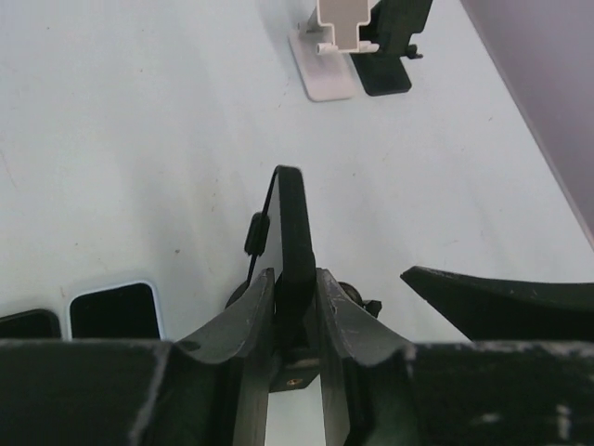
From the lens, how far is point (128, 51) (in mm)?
418

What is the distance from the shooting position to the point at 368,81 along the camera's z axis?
486 millimetres

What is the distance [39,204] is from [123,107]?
0.134 m

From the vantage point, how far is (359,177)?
441 mm

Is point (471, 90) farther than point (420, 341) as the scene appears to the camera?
Yes

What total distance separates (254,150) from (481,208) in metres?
0.300

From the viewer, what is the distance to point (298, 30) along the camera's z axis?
48.0 centimetres

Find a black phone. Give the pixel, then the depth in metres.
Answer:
(292, 233), 0.144 metres

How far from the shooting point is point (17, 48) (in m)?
0.386

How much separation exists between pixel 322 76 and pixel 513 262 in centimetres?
34.1

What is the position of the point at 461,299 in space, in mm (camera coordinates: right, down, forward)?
(89, 40, 198)

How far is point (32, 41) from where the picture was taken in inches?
15.48

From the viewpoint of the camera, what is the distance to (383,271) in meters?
0.409

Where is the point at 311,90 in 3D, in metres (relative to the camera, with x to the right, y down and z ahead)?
(0.014, -0.171, 0.458)

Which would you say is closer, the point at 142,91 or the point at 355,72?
the point at 142,91

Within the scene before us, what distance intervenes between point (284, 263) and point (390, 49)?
1.362 ft

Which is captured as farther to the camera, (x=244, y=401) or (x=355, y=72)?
(x=355, y=72)

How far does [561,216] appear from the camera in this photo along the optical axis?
50.0 centimetres
